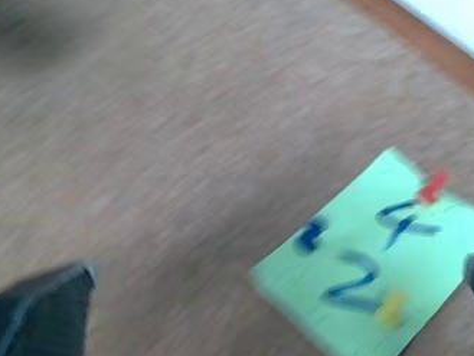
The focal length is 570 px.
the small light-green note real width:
5.2 centimeters
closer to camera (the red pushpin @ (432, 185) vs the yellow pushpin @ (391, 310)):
The yellow pushpin
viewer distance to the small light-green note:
19.0 centimeters
